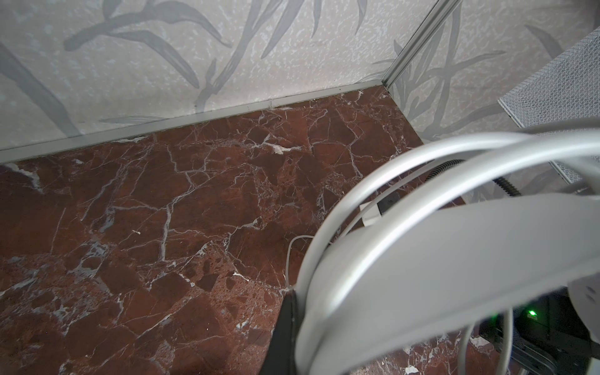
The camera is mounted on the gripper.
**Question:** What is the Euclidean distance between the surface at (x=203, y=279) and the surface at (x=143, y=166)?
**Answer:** 20.6 centimetres

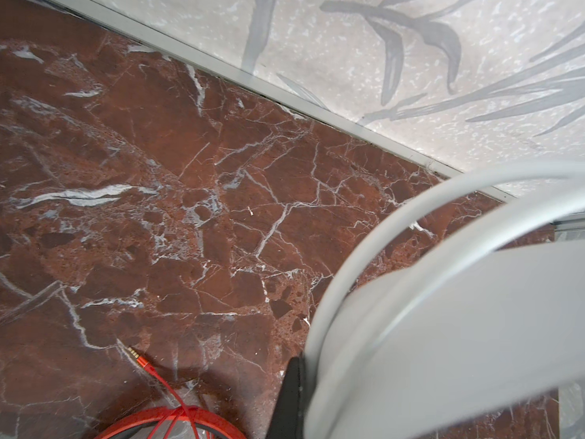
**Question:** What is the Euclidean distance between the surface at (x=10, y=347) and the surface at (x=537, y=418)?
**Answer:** 83.0 centimetres

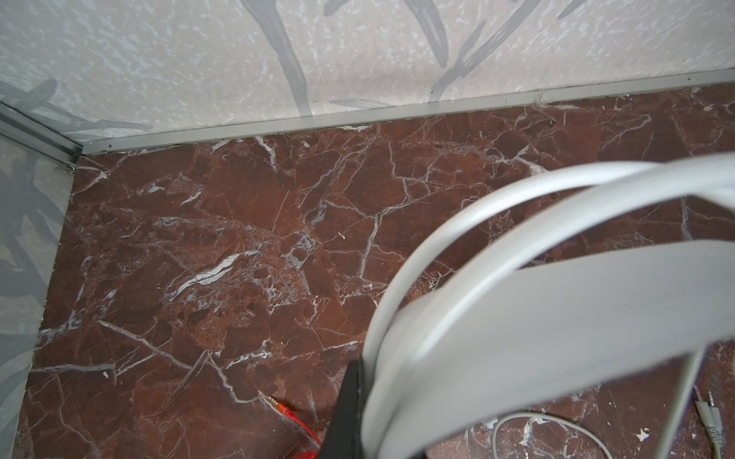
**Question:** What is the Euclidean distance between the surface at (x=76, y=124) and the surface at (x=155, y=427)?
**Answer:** 42.1 centimetres

